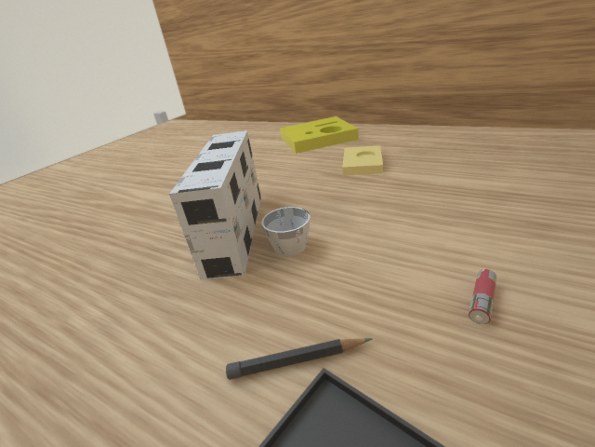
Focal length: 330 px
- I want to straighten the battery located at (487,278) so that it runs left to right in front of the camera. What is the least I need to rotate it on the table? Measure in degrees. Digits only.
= 59
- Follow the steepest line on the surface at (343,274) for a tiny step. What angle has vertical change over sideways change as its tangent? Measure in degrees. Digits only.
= 0
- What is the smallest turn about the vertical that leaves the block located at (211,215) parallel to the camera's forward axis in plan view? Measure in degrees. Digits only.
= 5
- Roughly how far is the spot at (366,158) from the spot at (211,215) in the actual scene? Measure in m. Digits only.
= 0.300
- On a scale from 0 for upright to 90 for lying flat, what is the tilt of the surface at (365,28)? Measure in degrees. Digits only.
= 0
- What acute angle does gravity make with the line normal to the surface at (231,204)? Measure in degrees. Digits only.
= 90
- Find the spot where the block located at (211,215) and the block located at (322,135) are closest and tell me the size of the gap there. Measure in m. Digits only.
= 0.174
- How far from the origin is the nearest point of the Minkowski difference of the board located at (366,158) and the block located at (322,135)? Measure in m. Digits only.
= 0.063
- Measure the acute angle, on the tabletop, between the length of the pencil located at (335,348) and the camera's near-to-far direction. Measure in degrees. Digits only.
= 85
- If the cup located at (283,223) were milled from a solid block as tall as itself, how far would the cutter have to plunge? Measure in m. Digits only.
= 0.033
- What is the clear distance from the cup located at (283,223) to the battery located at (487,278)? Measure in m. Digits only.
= 0.157
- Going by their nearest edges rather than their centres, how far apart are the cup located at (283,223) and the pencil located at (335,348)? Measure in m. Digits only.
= 0.115
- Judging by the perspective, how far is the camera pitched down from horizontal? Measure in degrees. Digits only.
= 31
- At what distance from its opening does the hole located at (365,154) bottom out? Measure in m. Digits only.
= 0.006
